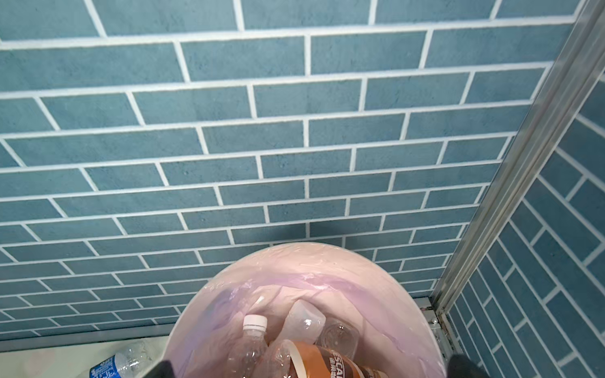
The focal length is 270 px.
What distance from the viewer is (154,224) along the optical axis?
16.60 inches

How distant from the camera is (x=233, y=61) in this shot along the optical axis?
0.300 metres

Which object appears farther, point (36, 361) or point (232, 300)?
point (36, 361)

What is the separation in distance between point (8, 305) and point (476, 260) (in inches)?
34.88

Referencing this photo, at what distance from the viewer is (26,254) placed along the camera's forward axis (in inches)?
17.18

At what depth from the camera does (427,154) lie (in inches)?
15.34

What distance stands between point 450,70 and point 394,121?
0.078 meters

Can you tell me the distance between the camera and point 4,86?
0.955 feet

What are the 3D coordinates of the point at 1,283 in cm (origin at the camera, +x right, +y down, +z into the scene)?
(-52.1, 15.5, 47.3)

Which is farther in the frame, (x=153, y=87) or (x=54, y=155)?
(x=54, y=155)

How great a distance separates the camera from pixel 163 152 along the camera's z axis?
13.84 inches

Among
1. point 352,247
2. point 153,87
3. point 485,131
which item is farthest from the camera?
point 352,247

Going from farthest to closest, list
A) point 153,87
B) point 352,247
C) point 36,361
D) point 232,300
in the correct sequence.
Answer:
point 36,361 > point 352,247 > point 232,300 > point 153,87

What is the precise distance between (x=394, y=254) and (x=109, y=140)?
1.574 ft

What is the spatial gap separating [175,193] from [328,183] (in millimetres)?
218

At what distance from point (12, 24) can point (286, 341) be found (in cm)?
39.1

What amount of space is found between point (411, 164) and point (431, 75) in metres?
0.114

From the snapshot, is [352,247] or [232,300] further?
[352,247]

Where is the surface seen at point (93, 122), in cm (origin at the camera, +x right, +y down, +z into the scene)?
(-23.4, -6.8, 32.0)

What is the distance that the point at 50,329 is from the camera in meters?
0.578

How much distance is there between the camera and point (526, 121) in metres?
0.367

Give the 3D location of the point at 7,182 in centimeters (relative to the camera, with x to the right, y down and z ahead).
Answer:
(-37.2, -0.6, 35.6)

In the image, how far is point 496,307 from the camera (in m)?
0.460
